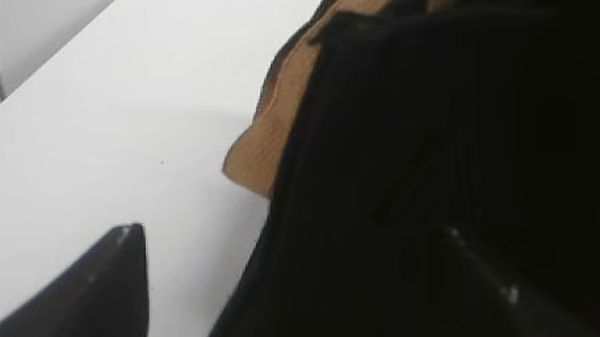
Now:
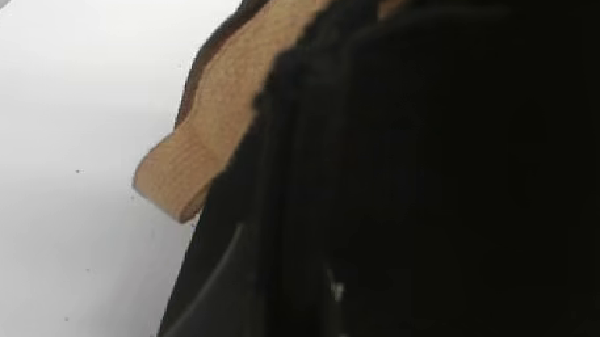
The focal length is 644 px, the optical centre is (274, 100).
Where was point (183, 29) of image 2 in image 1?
[258, 40]
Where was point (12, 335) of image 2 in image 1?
hidden
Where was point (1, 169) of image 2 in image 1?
[97, 160]
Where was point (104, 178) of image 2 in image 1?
[187, 172]
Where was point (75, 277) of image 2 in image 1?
[162, 255]
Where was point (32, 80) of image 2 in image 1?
[122, 83]
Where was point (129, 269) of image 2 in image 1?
[209, 251]
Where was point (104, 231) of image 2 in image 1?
[187, 217]
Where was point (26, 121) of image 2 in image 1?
[118, 118]
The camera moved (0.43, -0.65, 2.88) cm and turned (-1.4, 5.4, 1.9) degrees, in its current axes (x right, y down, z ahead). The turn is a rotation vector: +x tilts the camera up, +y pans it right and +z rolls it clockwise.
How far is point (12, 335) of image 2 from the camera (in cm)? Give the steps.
Same point in image 1: hidden, so can't triangulate
Estimated depth ≈ 25.3 cm
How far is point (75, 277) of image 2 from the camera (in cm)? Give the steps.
Same point in image 1: (162, 255)
Lens distortion: small
With the camera's turn undone = (162, 255) rotated by (1.4, -5.4, -1.9) degrees = (104, 246)
Shift in y = 246 − 277 = -31 px
Pixels from centre = 246 − 100 = 146 px
Depth = (focal length × move down − pixels from centre × move ahead) / shift = (644 × (-0.65) − 146 × 2.88) / (-31) = (-418.6 − 420.48) / (-31) = -839.08 / (-31) = 27.1 cm
